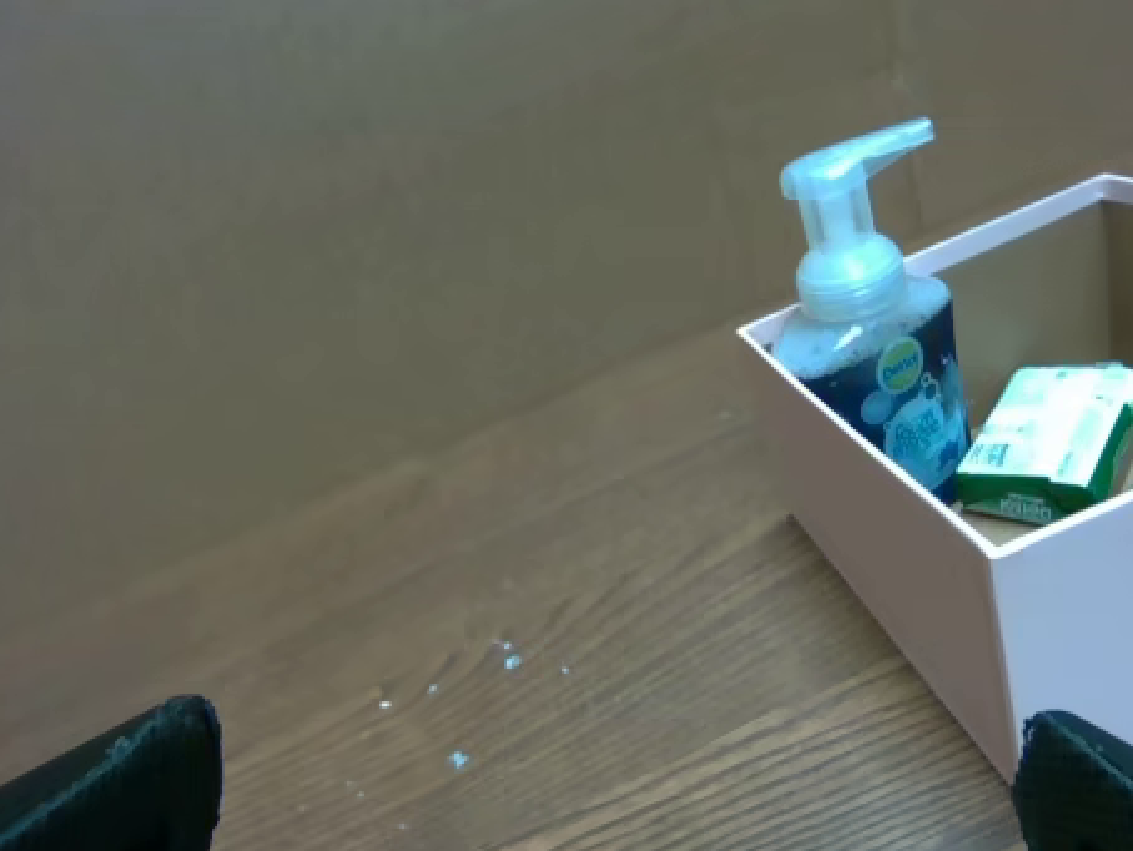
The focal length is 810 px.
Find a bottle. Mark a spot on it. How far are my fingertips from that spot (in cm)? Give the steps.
Where the fingertips would meet: pixel (620, 739), depth ≈ 9.5 cm
Bottle: pixel (864, 345), depth ≈ 31.6 cm
Forward = object depth - fingertip depth = 31.6 - 9.5 = 22.1 cm
Right of the fingertips ≈ 9.3 cm
Down from the fingertips ≈ -7.5 cm
Straight-line distance = √(forward² + right² + down²) = √(22.1² + 9.3² + (-7.5)²) = 25.1 cm
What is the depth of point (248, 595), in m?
0.526
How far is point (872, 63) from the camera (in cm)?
57.7
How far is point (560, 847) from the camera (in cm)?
28.8
